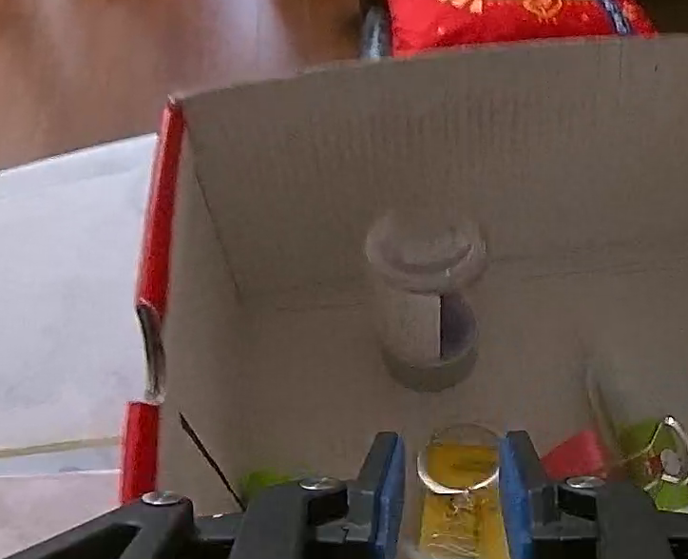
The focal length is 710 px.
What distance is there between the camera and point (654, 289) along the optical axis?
28.2cm

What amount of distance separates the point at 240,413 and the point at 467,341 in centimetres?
8.8

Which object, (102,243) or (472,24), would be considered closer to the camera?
(102,243)

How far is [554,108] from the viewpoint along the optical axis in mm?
241

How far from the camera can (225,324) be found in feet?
0.866

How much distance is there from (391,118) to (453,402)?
0.107 metres

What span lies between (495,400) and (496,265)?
0.065 metres

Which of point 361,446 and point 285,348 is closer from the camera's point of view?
point 361,446

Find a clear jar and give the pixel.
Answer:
(425, 301)

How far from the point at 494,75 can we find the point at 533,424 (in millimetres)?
127

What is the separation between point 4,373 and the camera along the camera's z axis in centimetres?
30.2

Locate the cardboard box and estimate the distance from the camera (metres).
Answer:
[649, 141], 0.253 metres

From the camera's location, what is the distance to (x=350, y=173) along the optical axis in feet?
0.842

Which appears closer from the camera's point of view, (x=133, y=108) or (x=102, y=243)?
(x=102, y=243)

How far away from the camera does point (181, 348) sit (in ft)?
0.639

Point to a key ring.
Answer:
(459, 502)

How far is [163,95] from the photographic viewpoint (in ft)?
5.678

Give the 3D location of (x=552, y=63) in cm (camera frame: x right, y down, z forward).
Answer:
(7.0, -7.5, 22.8)

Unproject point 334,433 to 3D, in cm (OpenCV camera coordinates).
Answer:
(-0.4, 5.7, 26.1)

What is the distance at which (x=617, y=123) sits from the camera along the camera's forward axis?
0.808 ft
